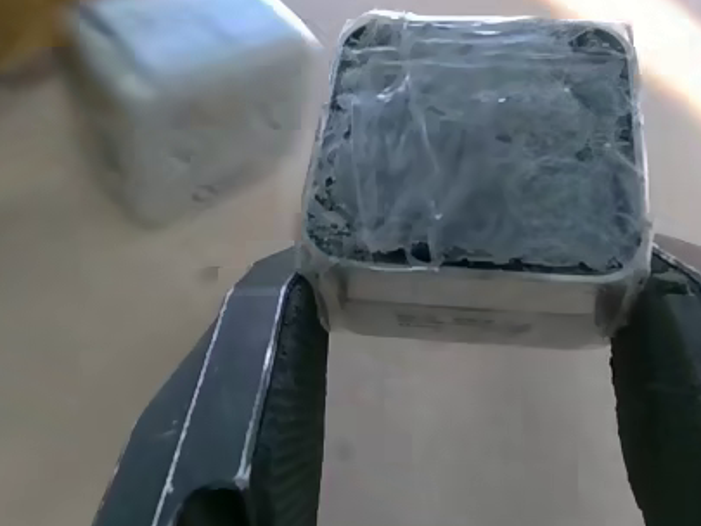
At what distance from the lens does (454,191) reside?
0.079 m

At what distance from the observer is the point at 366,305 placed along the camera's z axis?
82 millimetres

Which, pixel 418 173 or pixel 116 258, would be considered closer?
pixel 418 173

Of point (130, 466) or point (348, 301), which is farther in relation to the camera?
point (348, 301)

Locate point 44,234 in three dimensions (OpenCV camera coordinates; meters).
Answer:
(-0.056, -0.005, 0.129)

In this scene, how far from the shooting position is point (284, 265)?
84 millimetres

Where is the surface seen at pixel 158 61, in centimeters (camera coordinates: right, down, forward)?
(-3.3, -3.5, 11.9)

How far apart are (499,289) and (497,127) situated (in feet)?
0.069

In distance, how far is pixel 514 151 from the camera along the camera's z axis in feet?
0.264

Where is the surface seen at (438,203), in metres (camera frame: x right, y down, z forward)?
(0.010, -0.007, 0.079)

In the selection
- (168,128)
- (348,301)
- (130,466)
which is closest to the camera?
(130,466)

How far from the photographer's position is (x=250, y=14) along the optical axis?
12.8cm

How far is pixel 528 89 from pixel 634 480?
1.92 inches

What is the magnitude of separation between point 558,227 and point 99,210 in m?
0.093

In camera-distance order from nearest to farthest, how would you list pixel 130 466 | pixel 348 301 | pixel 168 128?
pixel 130 466 < pixel 348 301 < pixel 168 128

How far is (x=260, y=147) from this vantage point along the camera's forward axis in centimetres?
13.8

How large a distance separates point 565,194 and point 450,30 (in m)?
0.030

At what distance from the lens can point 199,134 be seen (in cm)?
12.6

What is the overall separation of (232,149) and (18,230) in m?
0.041

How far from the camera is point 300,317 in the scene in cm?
7.5

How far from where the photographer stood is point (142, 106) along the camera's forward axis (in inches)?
4.56

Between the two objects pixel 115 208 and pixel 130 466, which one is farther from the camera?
pixel 115 208
